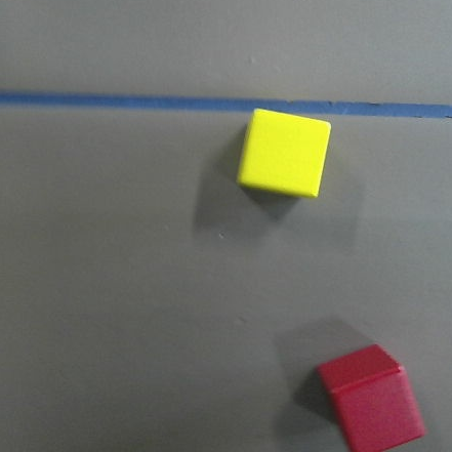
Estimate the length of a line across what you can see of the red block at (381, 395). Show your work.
True size ~ 4.9 cm
Opposite edges: (336, 413), (409, 385)
Size in the image = sqrt((409 - 336)**2 + (413 - 385)**2) = 78 px
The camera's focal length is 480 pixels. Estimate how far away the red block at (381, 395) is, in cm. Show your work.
Distance = focal length * true size / size in the image = 480 * 4.9 / 78 = 30.2 cm
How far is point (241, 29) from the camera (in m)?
0.346
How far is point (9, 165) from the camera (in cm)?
34.0
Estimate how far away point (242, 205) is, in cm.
34.7
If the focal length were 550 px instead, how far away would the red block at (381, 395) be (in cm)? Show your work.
Distance = focal length * true size / size in the image = 550 * 4.9 / 78 = 34.6 cm
